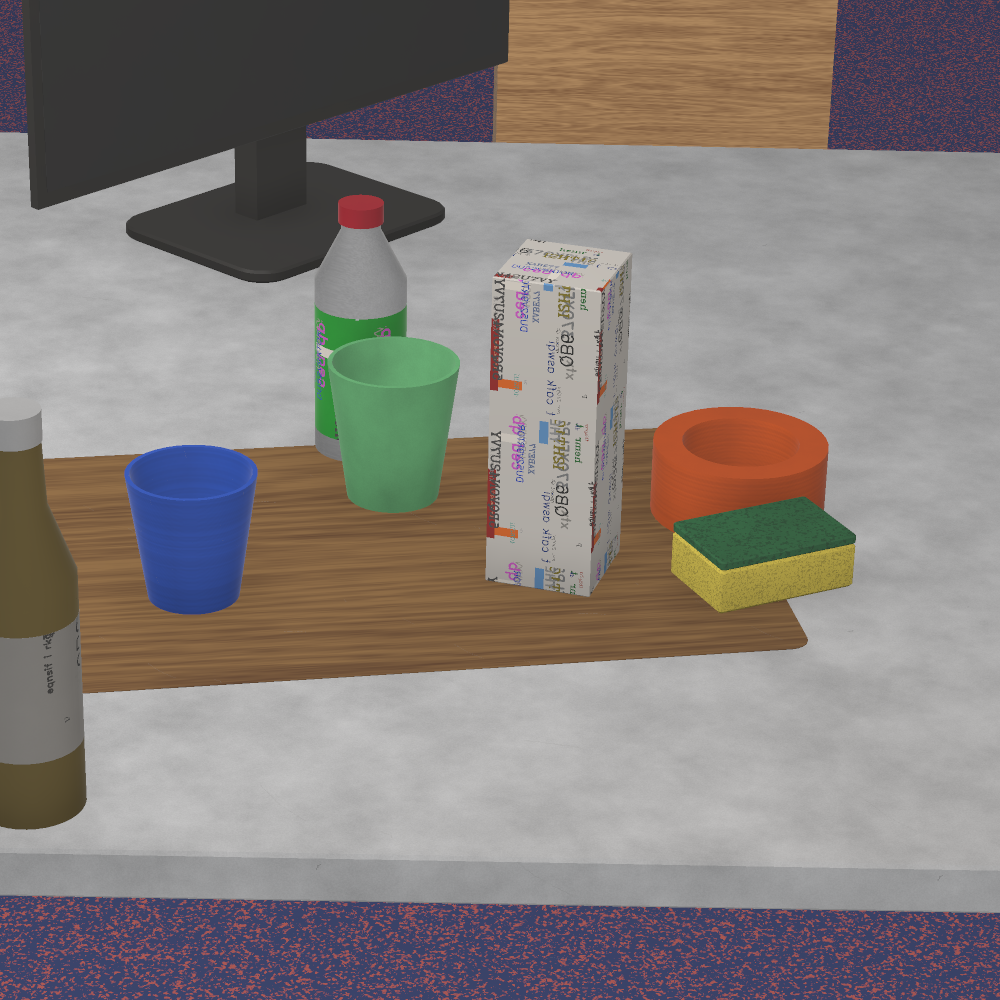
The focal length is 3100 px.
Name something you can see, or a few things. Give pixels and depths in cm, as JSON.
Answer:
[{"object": "cup", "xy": [393, 419], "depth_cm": 197.0}, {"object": "monitor", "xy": [243, 95], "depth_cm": 239.5}]

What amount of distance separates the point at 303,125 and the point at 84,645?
28.93 inches

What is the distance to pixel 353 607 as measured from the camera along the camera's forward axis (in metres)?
1.888

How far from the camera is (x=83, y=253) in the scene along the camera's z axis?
2418 mm

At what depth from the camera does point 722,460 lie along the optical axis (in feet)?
6.731

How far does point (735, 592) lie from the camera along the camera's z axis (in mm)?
1887

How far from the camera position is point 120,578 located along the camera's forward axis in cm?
191.6

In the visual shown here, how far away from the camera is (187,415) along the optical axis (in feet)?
7.030

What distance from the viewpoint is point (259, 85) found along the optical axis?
240.5 cm

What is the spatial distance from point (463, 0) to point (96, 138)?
401mm

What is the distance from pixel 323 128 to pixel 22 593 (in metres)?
3.661

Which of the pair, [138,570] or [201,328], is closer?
[138,570]

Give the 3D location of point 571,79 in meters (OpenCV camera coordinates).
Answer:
(0.088, -0.517, 3.815)

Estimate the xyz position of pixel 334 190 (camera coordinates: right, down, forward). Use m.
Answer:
(-0.135, -0.253, 2.532)

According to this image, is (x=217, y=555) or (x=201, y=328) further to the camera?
(x=201, y=328)

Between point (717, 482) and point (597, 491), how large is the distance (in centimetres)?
10.7

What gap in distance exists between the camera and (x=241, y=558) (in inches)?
73.90

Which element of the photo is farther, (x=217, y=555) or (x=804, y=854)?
(x=217, y=555)
